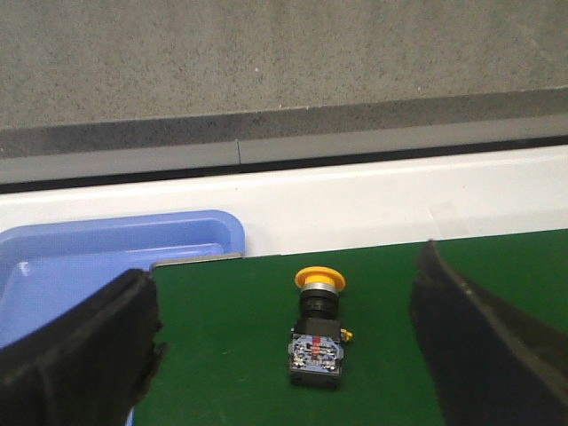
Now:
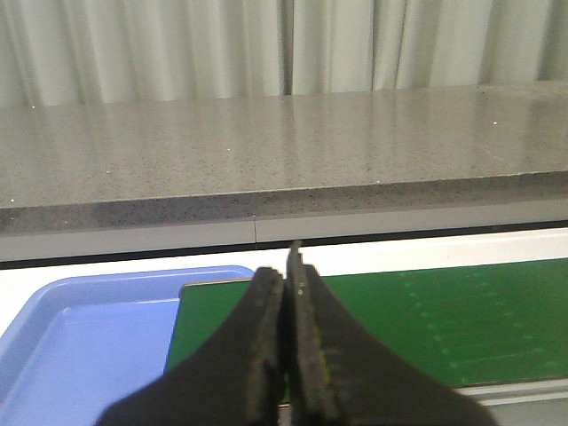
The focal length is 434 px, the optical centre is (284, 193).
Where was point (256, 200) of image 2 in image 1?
[238, 121]
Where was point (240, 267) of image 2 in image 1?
[225, 214]
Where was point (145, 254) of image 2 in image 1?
[108, 179]
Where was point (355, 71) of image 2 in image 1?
out of view
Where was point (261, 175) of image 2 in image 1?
[243, 81]
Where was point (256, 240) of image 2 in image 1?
[239, 162]
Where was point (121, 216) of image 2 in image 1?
[69, 142]
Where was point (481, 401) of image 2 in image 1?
out of view
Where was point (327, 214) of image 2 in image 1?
[327, 135]
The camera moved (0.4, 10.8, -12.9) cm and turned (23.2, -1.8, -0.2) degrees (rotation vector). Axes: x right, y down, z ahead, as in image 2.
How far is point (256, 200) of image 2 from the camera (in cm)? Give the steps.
Same point in image 1: (238, 121)
Lens distortion: small
Without the rotation = (238, 121) rotated by (-23.2, 1.8, 0.2) degrees = (251, 299)
Parallax in y = 299 − 200 = 99 px
Pixels from centre = 299 − 193 = 106 px
Depth = (focal length × move down − pixels from centre × move ahead) / parallax = (434 × 10.8 − 106 × (-12.9)) / 99 = (4687.2 − (-1367.4)) / 99 = 6054.6 / 99 = 61.2 cm
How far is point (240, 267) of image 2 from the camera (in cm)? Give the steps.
Same point in image 1: (225, 214)
Lens distortion: small
Without the rotation = (225, 214) rotated by (-23.2, 1.8, 0.2) degrees = (233, 404)
Parallax in y = 404 − 267 = 137 px
Pixels from centre = 404 − 193 = 211 px
Depth = (focal length × move down − pixels from centre × move ahead) / parallax = (434 × 10.8 − 211 × (-12.9)) / 137 = (4687.2 − (-2721.9)) / 137 = 7409.1 / 137 = 54.1 cm
